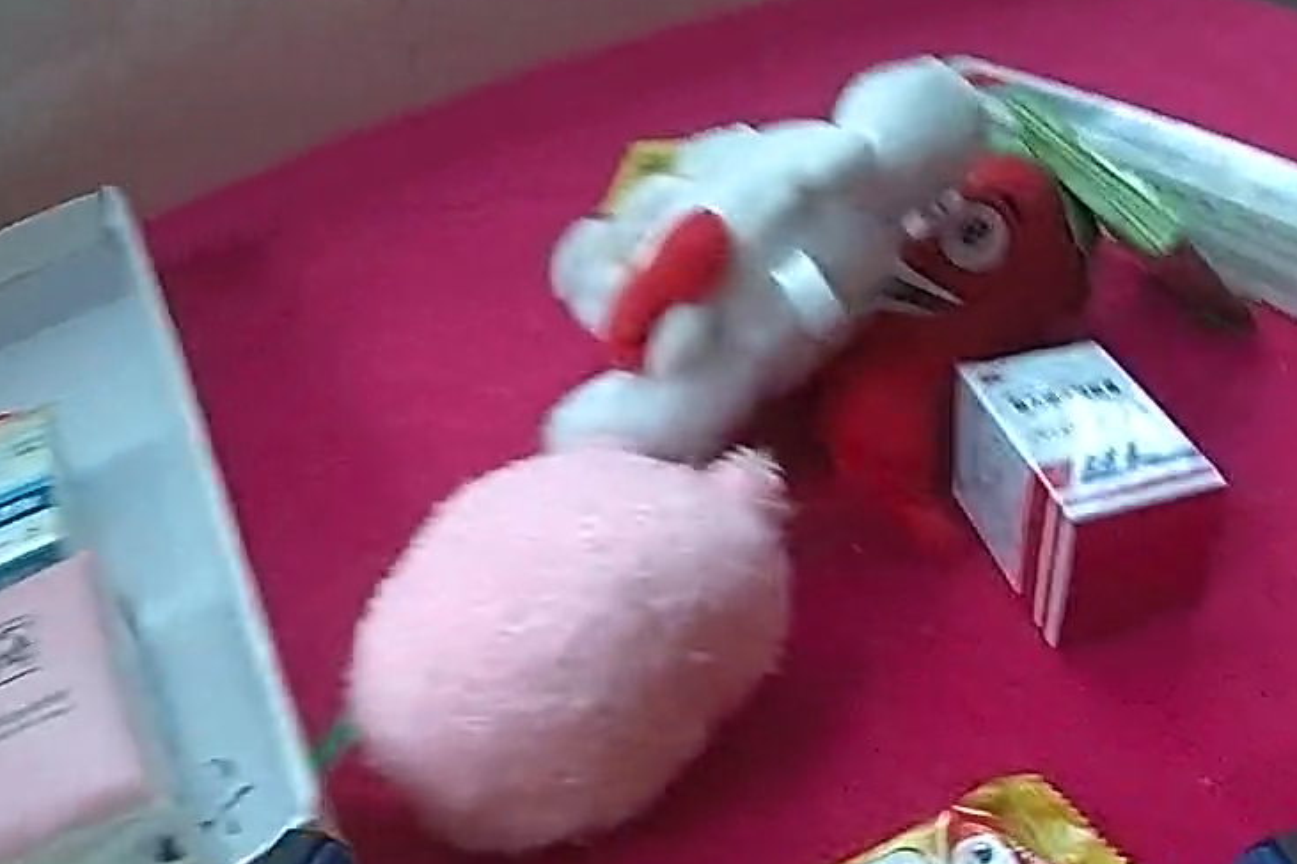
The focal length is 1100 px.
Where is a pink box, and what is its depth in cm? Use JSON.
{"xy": [15, 737], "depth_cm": 14.3}
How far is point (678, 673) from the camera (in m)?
0.156
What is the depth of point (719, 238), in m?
0.193
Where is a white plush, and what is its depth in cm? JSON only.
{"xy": [756, 284], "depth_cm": 19.5}
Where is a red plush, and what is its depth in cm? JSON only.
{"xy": [957, 329], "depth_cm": 23.4}
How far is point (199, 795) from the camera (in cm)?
17.3
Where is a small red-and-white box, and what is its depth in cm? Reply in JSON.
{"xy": [1083, 479], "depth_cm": 18.4}
